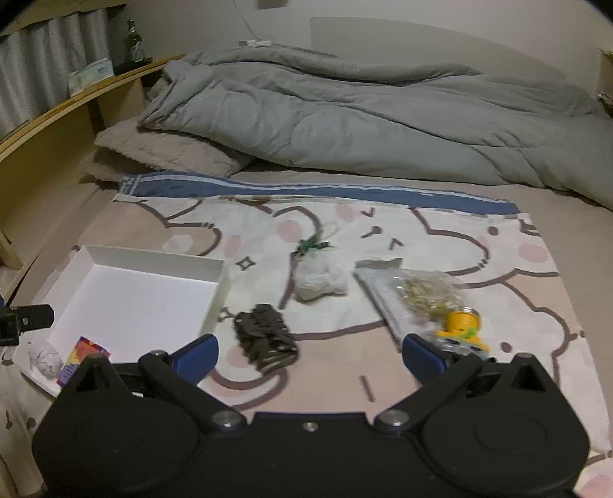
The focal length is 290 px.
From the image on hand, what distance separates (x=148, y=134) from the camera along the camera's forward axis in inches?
23.08

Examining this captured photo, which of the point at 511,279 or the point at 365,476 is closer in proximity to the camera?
the point at 365,476

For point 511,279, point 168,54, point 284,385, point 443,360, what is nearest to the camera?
point 443,360

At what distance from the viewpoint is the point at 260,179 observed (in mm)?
689

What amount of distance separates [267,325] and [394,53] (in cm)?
109.6

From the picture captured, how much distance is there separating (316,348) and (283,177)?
472mm

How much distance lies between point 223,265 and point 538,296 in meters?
0.512

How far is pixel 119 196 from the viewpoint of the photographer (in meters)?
0.589

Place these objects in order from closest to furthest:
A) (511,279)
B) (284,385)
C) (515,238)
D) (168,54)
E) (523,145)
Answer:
1. (284,385)
2. (511,279)
3. (515,238)
4. (523,145)
5. (168,54)

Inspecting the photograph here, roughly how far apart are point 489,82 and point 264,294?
40.10 inches

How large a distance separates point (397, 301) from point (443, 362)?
0.961 feet

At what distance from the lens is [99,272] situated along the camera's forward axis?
43.8cm

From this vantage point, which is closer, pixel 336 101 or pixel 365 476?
pixel 365 476

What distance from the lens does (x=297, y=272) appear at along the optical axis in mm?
390

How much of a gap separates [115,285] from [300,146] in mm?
510

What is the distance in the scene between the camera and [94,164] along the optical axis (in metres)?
0.628

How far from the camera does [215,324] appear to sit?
1.242 feet

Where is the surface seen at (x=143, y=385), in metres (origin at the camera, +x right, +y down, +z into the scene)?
(-0.055, 0.039, 0.075)

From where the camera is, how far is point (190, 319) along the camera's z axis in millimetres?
383

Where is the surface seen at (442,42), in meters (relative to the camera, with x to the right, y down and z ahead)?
(0.509, -0.871, 0.769)

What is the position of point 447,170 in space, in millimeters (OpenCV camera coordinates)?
(333, -234, 619)

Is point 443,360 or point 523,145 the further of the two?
point 523,145

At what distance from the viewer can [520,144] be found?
0.569 meters
